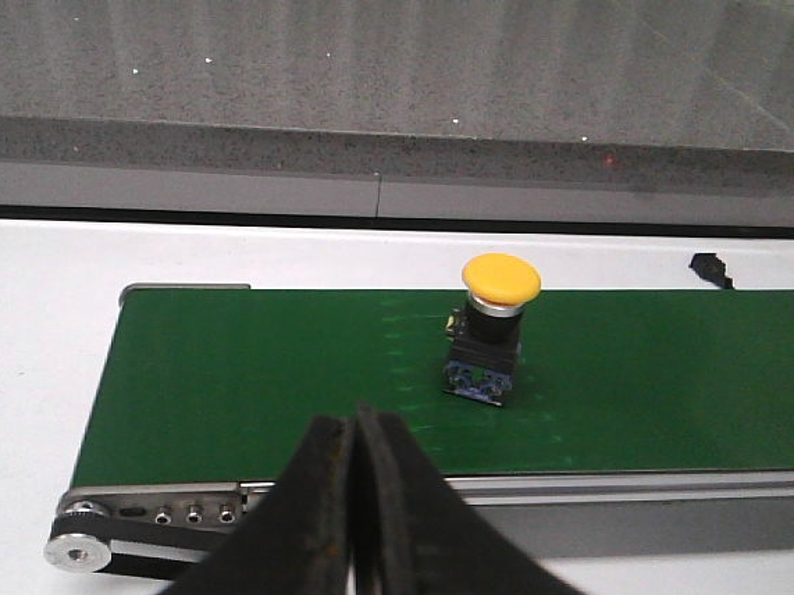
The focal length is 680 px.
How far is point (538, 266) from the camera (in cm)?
60.0
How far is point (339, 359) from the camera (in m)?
0.388
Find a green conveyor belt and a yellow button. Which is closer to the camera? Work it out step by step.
Green conveyor belt: pixel (637, 381), depth: about 38.8 cm
Yellow button: pixel (502, 278), depth: about 32.8 cm
Depths: 32.8 < 38.8
Answer: yellow button
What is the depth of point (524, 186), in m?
0.613
